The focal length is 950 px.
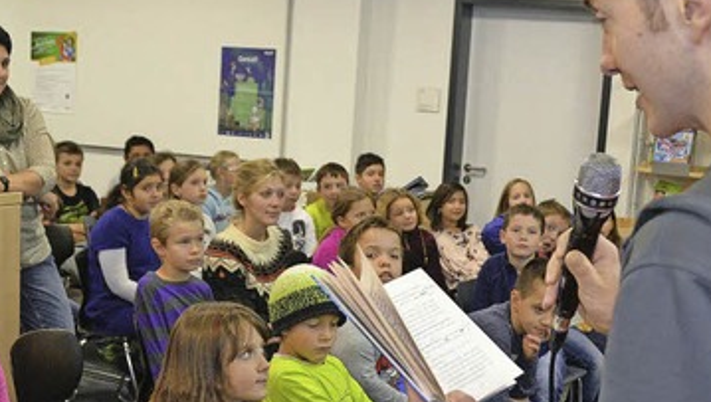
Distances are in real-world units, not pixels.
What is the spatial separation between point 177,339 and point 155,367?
2.89 feet

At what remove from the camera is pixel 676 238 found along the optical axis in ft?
2.21

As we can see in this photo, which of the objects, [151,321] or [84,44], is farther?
[84,44]

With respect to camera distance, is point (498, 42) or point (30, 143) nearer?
point (30, 143)

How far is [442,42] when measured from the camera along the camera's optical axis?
21.7 feet

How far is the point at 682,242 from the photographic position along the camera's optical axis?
67cm

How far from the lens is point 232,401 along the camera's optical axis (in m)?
2.29

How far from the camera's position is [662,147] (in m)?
5.91

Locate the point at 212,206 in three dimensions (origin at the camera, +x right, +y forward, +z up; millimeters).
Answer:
(-806, 5395, -34)

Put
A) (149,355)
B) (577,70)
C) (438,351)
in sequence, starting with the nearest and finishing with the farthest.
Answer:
(438,351) → (149,355) → (577,70)

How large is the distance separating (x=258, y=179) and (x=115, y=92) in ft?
11.9

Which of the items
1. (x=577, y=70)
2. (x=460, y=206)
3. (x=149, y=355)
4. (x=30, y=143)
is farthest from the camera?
(x=577, y=70)

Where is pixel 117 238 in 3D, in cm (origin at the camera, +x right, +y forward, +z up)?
(-107, 431, -17)

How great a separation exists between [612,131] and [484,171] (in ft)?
3.17

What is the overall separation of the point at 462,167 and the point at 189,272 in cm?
356

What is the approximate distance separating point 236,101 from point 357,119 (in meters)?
0.90

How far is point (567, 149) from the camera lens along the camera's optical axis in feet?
21.3

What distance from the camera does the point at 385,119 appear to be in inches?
266

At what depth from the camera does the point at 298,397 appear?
8.41 ft

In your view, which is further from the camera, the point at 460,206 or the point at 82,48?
the point at 82,48

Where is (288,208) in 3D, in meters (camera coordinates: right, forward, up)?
(-0.34, 4.82, -0.04)

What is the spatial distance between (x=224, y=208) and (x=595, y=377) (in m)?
2.40

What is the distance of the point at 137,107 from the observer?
7.20 m
